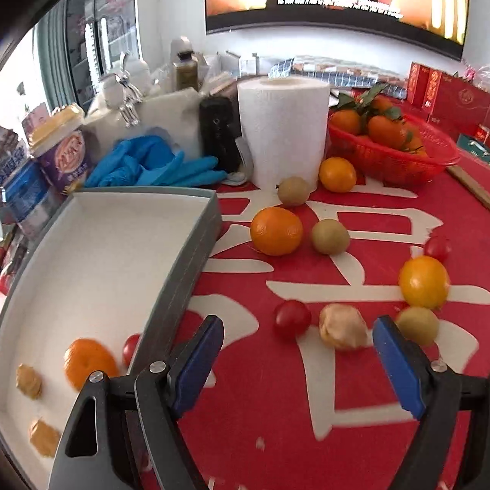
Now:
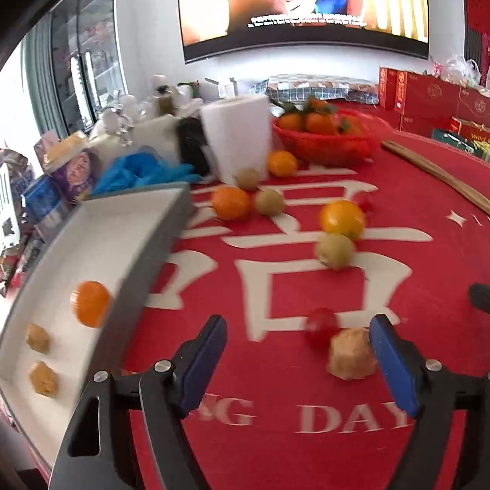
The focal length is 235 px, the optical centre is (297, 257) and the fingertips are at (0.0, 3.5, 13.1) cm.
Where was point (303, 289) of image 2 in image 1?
[375, 372]
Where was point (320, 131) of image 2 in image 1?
[384, 140]
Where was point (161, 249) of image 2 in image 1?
[184, 289]
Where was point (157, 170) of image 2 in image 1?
[170, 162]
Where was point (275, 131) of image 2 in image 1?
[329, 130]
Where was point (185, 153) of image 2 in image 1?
[209, 142]
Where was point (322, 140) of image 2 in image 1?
[390, 155]
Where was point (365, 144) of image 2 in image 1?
[436, 167]
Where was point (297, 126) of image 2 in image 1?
[355, 127]
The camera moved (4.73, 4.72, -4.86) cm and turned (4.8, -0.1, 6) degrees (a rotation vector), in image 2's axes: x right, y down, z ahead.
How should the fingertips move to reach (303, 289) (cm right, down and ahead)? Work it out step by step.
Same point in image 1: (375, 372)
Lens distortion: too large to triangulate
Depth ≈ 16.1 cm
Right of the camera = (x - centre x) × depth / focal length = (303 - 297) × 16.1 / 235 = 0.4 cm
Down from the camera = (y - centre y) × depth / focal length = (289 - 257) × 16.1 / 235 = 2.2 cm
Offset = (right, down, depth) - fingertips = (0.4, 2.2, 16.1) - (0.0, 3.5, 13.1) = (0.4, -1.3, 3.0) cm
Would the fingertips close on that exact spot? no
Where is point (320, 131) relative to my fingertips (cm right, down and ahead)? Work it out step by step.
Same point in image 1: (384, 140)
Lens distortion: too large to triangulate
Depth ≈ 25.4 cm
Right of the camera ≈ 2.8 cm
Down from the camera ≈ -15.2 cm
Offset = (right, down, depth) - fingertips = (2.8, -15.2, 25.4) - (0.0, 3.5, 13.1) = (2.8, -18.7, 12.3) cm
Would the fingertips close on that exact spot? no
